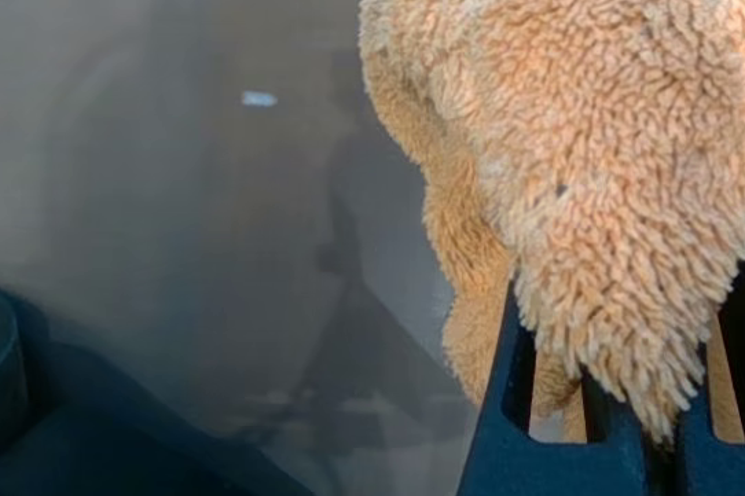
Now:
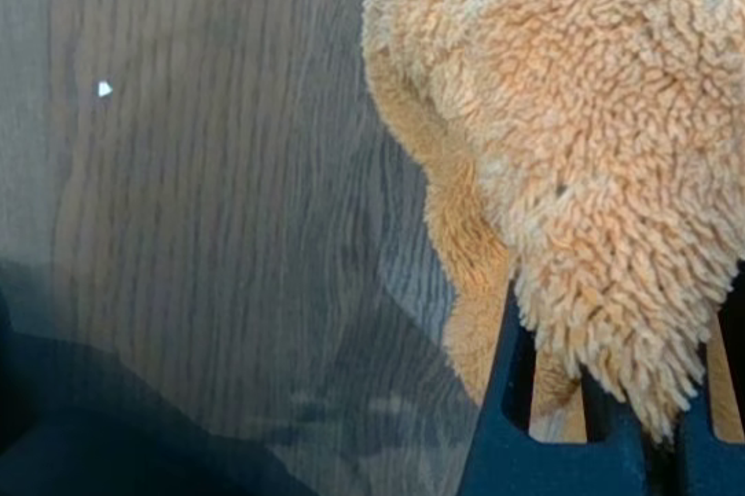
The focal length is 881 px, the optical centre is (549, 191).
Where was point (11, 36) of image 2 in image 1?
[154, 49]
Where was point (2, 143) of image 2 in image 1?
[138, 157]
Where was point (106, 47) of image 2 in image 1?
[250, 59]
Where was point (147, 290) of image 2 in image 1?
[277, 303]
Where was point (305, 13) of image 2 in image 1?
hidden
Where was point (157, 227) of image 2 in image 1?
[291, 239]
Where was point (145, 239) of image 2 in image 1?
[277, 252]
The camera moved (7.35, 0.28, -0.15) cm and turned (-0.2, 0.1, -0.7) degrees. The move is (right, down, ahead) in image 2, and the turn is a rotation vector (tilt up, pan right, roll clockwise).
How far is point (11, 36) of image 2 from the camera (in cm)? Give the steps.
Same point in image 1: (154, 49)
Lens distortion: small
Without the rotation = (154, 49) rotated by (0.2, -0.1, 0.7) degrees = (154, 41)
Parallax in x = 154 − 11 = 143 px
Pixels from centre = 154 − 549 = -395 px
Depth = (focal length × move right − pixels from centre × move ahead) ÷ parallax = (881 × 7.35 − (-395) × (-0.15)) ÷ 143 = (6475.35 − 59.25) ÷ 143 = 6416.1 ÷ 143 = 44.9 cm
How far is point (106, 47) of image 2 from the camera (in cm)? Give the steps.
Same point in image 1: (250, 59)
Lens distortion: small
Without the rotation = (250, 59) rotated by (0.2, -0.1, 0.7) degrees = (250, 52)
Parallax in x = 250 − 106 = 144 px
Pixels from centre = 250 − 549 = -299 px
Depth = (focal length × move right − pixels from centre × move ahead) ÷ parallax = (881 × 7.35 − (-299) × (-0.15)) ÷ 144 = (6475.35 − 44.85) ÷ 144 = 6430.5 ÷ 144 = 44.7 cm
